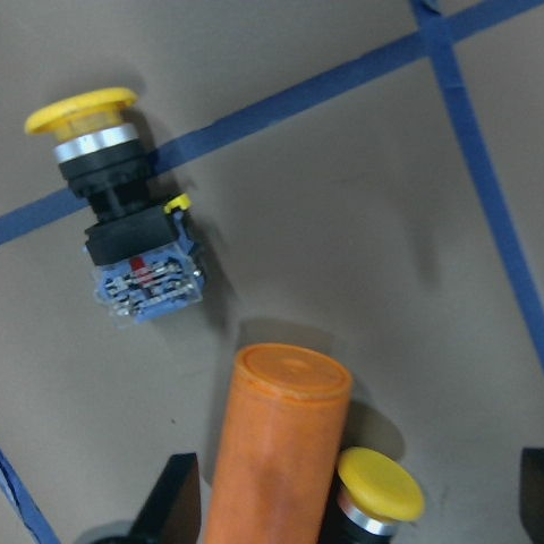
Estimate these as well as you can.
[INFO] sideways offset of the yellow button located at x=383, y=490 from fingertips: Right by 15 mm
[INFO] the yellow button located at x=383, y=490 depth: 211 mm
